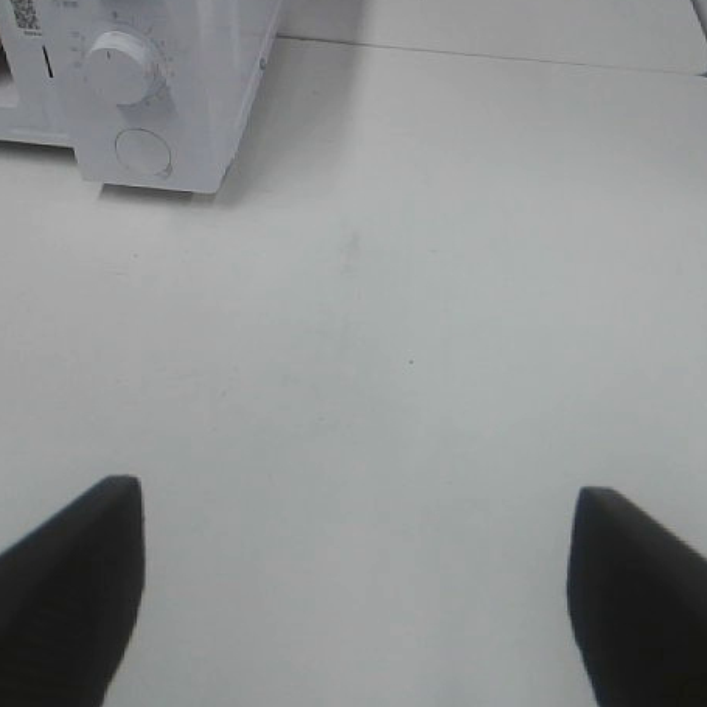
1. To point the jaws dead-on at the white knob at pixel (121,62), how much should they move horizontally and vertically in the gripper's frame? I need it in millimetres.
The offset is 126 millimeters left and 58 millimeters up.
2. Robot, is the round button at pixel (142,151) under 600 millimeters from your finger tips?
yes
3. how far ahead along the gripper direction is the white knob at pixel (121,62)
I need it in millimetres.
353 millimeters ahead.
